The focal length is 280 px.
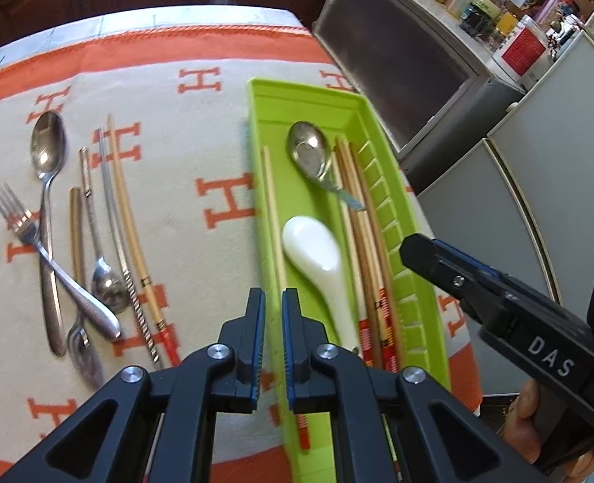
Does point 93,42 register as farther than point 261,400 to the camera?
Yes

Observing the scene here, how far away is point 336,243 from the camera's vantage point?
212mm

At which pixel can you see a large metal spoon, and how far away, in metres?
(48, 147), 0.157 metres

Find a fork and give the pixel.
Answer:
(14, 211)

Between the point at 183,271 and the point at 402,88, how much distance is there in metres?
0.65

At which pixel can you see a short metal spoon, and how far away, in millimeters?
(309, 151), 240 millimeters

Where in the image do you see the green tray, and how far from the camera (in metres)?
(305, 101), 0.240 metres

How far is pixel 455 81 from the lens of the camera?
0.44 metres

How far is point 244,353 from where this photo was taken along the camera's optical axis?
0.267ft

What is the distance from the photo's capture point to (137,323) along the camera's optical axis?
0.16 metres

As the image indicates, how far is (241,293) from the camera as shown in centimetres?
19.1

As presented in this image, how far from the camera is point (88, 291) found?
0.15m

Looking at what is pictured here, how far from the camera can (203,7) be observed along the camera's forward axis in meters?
0.33

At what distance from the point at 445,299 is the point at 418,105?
0.50 m

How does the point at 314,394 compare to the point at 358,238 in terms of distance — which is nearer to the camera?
the point at 314,394

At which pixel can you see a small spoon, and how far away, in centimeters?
(110,285), 15.8 centimeters

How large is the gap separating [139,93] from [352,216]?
0.790ft

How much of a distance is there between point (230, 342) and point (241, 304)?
102mm

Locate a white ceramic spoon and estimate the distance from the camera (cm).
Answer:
[314,248], 19.9 cm

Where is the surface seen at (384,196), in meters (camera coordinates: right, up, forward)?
(0.075, 0.038, 0.231)

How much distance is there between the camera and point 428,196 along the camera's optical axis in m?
0.62

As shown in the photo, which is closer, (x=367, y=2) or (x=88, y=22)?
(x=88, y=22)

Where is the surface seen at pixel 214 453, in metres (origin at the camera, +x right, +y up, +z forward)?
(-0.050, -0.142, 0.142)
